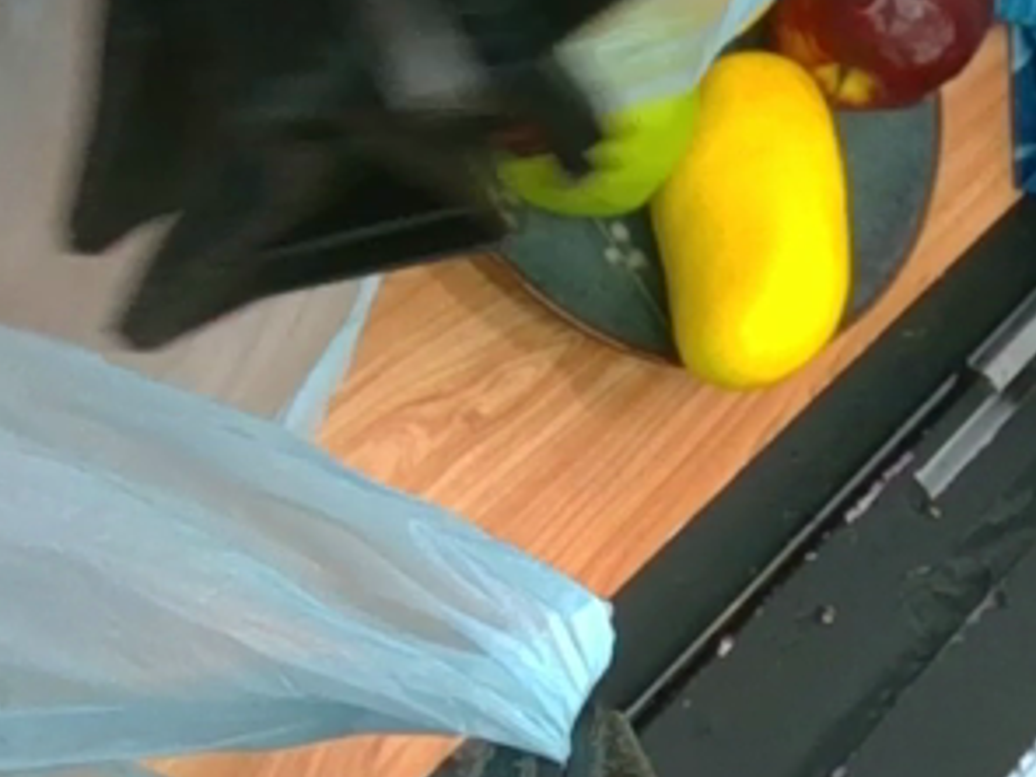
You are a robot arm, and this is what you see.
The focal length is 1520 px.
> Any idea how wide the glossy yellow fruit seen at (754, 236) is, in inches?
About 2.3 inches, judging by the image.
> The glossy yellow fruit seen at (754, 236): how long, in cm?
Probably 10.5 centimetres.
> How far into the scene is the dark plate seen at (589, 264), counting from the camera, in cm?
Roughly 48.6 centimetres.
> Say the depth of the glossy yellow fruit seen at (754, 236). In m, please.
Depth: 0.463 metres.
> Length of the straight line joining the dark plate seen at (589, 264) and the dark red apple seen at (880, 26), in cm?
It's about 12.0 centimetres.
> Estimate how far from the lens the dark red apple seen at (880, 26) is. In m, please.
Roughly 0.482 metres.
